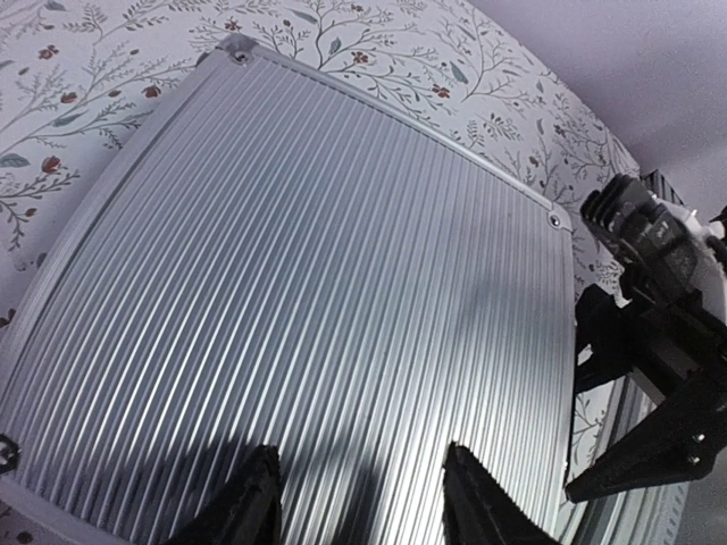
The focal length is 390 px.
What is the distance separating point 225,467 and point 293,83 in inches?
5.90

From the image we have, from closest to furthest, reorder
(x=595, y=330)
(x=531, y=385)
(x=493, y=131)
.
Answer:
(x=531, y=385) → (x=595, y=330) → (x=493, y=131)

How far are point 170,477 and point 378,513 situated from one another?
60 millimetres

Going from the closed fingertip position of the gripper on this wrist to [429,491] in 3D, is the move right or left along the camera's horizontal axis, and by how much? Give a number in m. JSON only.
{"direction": "right", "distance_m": 0.022}

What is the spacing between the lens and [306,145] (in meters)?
0.14

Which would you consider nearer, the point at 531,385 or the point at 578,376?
the point at 531,385

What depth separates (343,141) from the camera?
0.498 ft

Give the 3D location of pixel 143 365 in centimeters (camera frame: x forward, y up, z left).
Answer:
(9.3, -2.7, 5.9)

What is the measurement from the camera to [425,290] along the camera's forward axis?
0.450ft

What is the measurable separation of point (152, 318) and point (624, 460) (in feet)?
0.60

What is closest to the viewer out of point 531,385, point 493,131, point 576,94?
point 531,385

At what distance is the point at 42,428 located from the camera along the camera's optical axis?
0.241ft

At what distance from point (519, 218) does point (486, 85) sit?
0.23m

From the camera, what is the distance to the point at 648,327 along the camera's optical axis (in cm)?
15.7

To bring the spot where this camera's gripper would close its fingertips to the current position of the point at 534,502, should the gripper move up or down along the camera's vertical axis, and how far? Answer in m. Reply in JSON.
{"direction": "down", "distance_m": 0.037}

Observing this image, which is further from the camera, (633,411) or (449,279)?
(633,411)

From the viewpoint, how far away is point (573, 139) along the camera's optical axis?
37.6cm

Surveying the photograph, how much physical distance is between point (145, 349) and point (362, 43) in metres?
0.30

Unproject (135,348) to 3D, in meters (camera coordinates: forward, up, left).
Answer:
(0.093, -0.022, 0.062)

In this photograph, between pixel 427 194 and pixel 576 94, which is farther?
pixel 576 94

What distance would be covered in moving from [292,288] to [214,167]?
52mm

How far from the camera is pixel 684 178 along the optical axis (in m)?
0.47

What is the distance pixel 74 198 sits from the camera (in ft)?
0.52

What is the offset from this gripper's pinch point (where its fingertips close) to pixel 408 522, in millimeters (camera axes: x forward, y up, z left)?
(7, -26, -14)

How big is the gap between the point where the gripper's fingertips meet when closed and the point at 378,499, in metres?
0.02

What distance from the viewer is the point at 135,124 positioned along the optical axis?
0.19 meters

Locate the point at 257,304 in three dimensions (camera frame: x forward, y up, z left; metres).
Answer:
(0.112, -0.011, 0.031)
